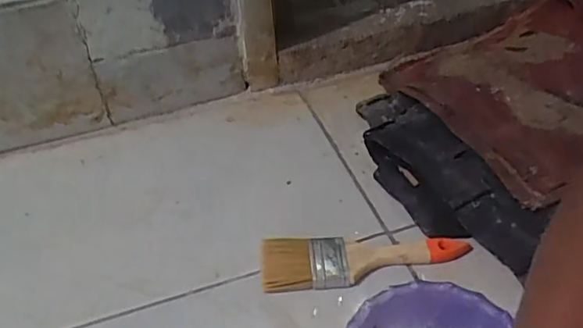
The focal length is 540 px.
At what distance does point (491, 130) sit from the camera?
0.561 meters

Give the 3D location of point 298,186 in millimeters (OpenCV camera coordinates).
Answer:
(8, 24, 574)

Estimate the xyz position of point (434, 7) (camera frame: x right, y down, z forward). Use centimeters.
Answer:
(19.3, -21.1, 73.1)

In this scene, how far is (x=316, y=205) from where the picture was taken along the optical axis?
56.0cm

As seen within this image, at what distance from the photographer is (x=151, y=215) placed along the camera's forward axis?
21.72 inches

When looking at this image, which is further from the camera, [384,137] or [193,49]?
[193,49]

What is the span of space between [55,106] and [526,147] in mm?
510

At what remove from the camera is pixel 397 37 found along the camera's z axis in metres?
0.716

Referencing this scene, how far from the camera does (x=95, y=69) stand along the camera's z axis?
60.9 centimetres

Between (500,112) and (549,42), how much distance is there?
15.1cm

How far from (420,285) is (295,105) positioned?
1.090ft

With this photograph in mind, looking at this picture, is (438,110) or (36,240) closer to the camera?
(36,240)

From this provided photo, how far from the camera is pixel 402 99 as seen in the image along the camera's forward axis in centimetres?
63.4

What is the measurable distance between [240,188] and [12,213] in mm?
236

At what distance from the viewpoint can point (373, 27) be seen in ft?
2.305

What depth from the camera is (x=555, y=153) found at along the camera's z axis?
1.741 feet

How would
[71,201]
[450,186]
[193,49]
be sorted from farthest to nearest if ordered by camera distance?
[193,49], [71,201], [450,186]

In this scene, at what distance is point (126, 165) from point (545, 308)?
1.498 ft

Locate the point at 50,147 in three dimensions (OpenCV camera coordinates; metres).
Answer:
(-0.283, -0.020, 0.639)

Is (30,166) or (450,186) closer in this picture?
(450,186)

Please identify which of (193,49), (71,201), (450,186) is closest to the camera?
(450,186)

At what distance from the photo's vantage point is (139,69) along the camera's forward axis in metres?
0.618

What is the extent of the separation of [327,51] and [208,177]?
0.238 m
